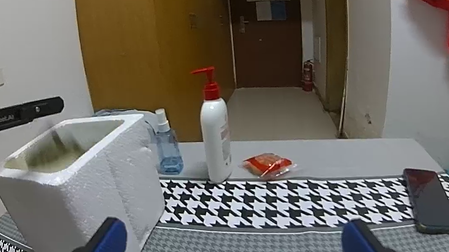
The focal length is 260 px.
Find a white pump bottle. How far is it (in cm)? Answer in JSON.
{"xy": [215, 141], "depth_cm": 42.5}
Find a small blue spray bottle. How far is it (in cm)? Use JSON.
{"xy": [168, 150], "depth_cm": 48.7}
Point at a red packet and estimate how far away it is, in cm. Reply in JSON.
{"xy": [267, 164], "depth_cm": 46.1}
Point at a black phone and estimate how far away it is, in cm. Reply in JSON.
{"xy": [429, 200], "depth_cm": 32.6}
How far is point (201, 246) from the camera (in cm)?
32.8
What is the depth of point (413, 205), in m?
0.334
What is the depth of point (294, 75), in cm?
379.9
